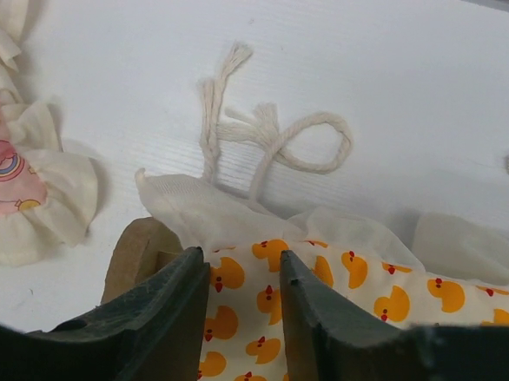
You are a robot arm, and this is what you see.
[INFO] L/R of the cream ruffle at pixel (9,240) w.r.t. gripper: left
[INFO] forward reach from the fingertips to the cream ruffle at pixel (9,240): 6.8 cm
